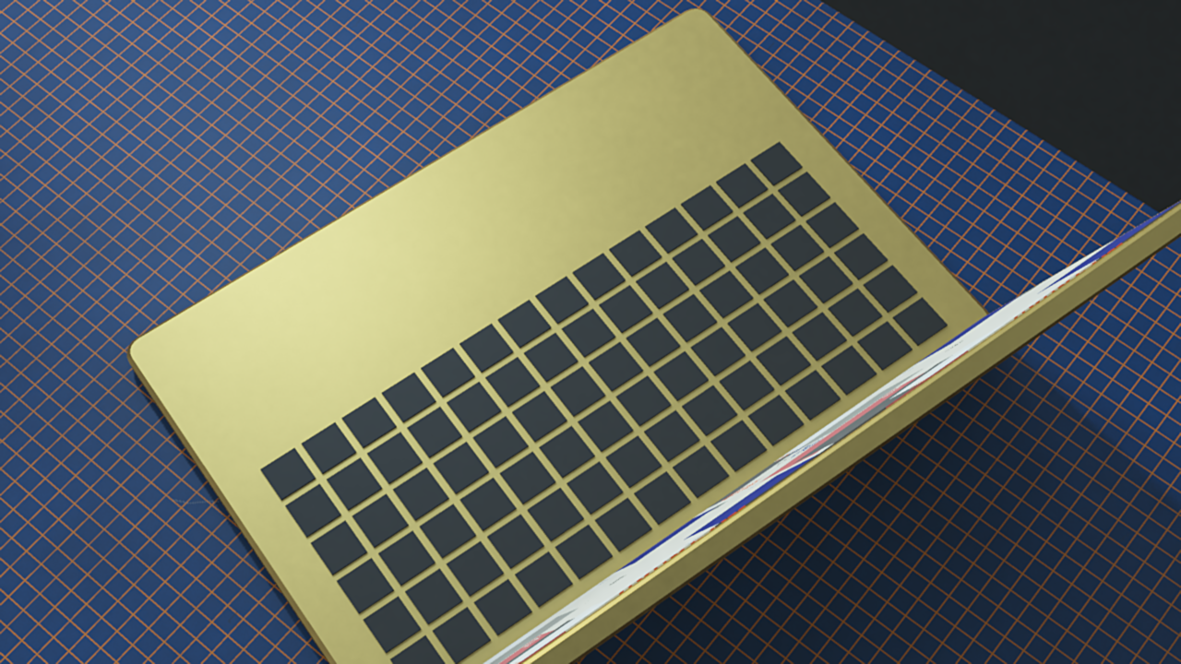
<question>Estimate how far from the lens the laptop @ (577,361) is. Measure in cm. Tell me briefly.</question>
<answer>About 70.5cm.</answer>
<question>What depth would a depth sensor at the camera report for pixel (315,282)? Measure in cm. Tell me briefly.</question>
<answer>It's 72.2cm away.</answer>
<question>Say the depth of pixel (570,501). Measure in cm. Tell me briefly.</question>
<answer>Around 67.7cm.</answer>
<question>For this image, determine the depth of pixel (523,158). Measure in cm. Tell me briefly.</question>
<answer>75.0cm, roughly.</answer>
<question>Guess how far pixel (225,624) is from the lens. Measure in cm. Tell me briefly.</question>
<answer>I'd estimate 66.8cm.</answer>
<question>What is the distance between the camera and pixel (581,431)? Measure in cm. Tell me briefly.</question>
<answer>Looks like 69.1cm.</answer>
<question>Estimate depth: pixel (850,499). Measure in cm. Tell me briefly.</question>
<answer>I'd say 69.0cm.</answer>
